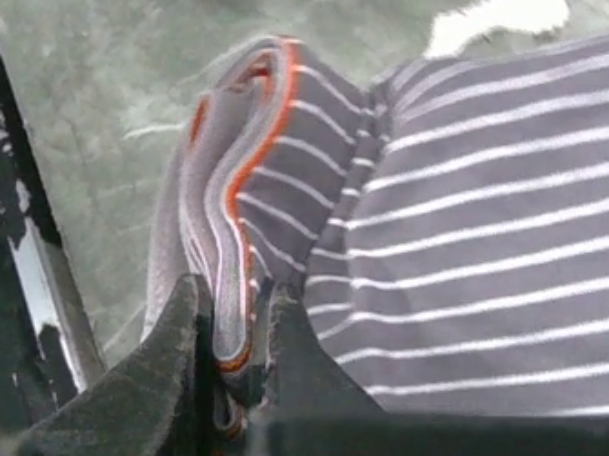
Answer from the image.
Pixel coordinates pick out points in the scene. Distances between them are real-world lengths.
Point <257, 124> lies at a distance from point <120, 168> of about 68 mm.
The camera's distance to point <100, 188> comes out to 210 mm.
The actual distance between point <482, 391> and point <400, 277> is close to 26 mm.
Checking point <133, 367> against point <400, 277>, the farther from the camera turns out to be point <400, 277>.
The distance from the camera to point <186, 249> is 153 mm.
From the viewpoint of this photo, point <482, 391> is 142 mm away.
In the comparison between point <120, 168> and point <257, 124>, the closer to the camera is point <257, 124>.
